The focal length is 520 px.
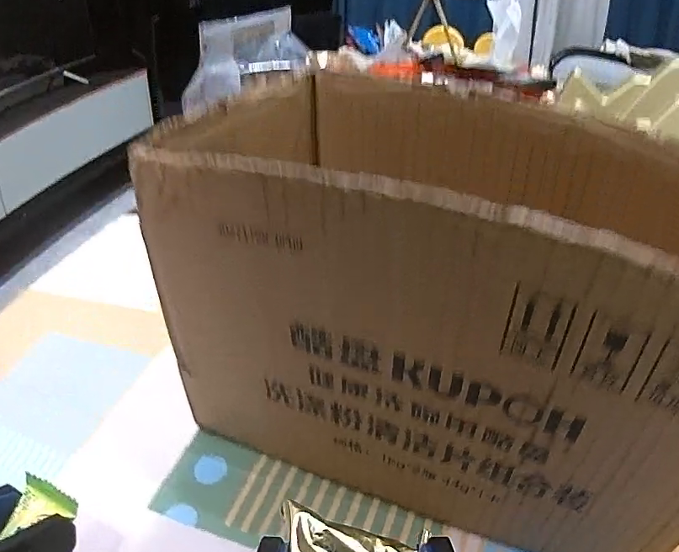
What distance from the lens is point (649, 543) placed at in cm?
15.2

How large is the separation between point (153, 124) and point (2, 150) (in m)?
0.641

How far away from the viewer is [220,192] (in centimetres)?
16.1

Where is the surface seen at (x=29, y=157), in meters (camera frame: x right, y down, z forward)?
(-0.814, -0.368, 1.195)

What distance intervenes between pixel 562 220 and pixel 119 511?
0.268 meters

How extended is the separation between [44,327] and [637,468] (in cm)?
37.7

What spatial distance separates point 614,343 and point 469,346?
0.141 ft

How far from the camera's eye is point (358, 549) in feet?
0.370

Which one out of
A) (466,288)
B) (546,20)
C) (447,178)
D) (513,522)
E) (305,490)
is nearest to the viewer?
(466,288)

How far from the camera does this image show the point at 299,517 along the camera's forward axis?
0.391ft

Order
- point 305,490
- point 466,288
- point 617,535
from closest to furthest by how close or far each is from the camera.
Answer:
point 466,288 → point 617,535 → point 305,490

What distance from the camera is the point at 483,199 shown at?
275 millimetres

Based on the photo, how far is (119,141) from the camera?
1532 millimetres

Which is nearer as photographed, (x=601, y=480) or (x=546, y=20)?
(x=601, y=480)

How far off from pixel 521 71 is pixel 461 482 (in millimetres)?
484

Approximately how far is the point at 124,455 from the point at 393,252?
0.615 feet

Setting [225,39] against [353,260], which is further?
[225,39]

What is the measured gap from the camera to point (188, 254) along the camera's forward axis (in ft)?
0.601

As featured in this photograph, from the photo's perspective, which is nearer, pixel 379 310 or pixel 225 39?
pixel 379 310

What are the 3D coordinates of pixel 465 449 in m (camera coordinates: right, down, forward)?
(0.045, 0.060, 0.172)

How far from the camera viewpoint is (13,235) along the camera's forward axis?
1.242 metres

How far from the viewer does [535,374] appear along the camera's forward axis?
0.142 m

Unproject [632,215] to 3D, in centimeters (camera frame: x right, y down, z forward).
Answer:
(14.9, -3.9, 23.8)
